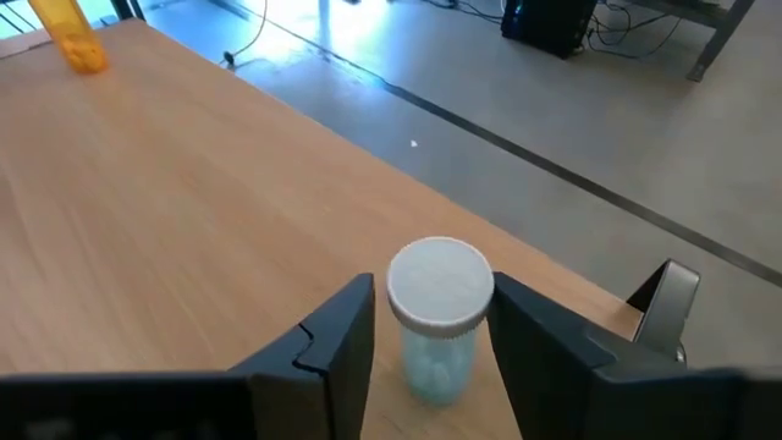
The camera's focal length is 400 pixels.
Prompt: Compared with the orange bottle seen at 86,40, is the pale bluish white-capped bottle seen at 441,276 on the right or the left in the picture?
Response: right

Prompt: With respect to the orange bottle seen at 86,40, where is the pale bluish white-capped bottle seen at 441,276 in depth from the camera: closer or farther?
Response: closer

Prompt: With the orange bottle seen at 86,40 as the reference, is the pale bluish white-capped bottle seen at 441,276 down or up on screen?
Response: down

